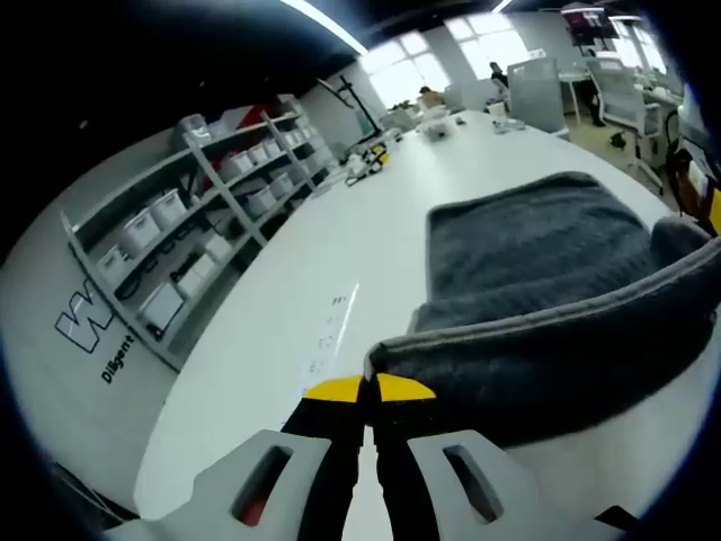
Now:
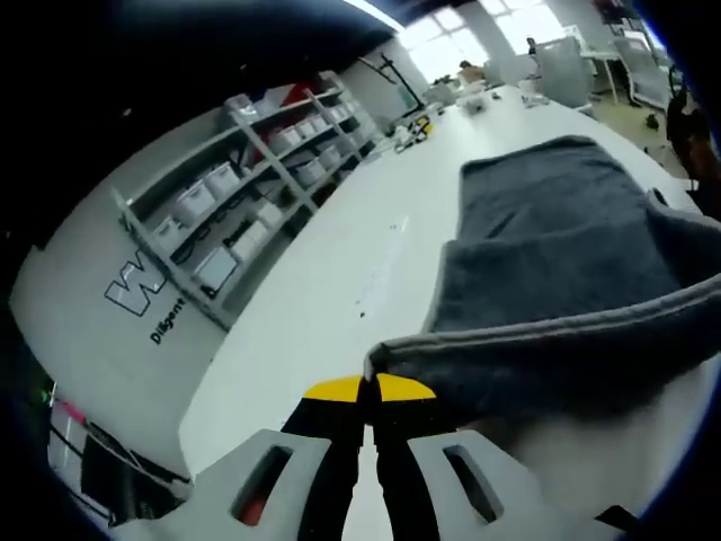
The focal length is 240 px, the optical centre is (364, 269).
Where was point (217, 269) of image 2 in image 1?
[164, 307]
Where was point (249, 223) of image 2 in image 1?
[197, 256]
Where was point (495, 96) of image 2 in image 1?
[459, 121]
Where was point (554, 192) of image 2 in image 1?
[563, 257]
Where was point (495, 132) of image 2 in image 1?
[460, 162]
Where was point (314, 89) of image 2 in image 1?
[271, 112]
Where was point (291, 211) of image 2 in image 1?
[239, 244]
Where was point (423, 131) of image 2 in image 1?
[378, 160]
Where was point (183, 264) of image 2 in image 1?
[128, 300]
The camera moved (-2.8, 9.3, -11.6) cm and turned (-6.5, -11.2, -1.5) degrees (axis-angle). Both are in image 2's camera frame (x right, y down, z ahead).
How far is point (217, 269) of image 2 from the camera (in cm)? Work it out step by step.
Match in image 1: (164, 307)
Lens distortion: too large to triangulate
Estimated depth: about 201.9 cm
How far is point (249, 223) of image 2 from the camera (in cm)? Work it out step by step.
Match in image 1: (197, 256)
Lens distortion: too large to triangulate
Estimated depth: about 267.2 cm
